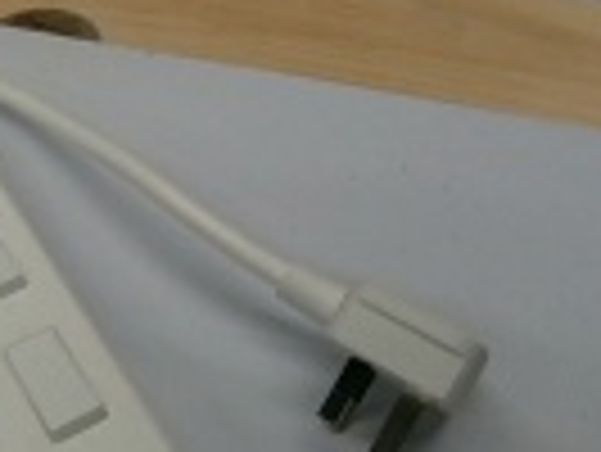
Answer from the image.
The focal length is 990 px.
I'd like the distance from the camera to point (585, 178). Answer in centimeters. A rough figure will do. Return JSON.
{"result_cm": 32}
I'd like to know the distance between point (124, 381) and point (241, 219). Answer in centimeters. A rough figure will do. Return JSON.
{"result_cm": 8}
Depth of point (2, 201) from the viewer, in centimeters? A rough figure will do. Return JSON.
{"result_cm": 26}
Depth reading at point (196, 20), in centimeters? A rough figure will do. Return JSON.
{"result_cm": 39}
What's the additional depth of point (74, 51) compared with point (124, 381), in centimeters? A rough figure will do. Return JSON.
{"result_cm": 11}
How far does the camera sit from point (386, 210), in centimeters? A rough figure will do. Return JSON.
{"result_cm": 30}
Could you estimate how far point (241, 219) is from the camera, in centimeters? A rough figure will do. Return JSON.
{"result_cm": 30}
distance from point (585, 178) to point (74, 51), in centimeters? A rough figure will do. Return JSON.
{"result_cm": 17}
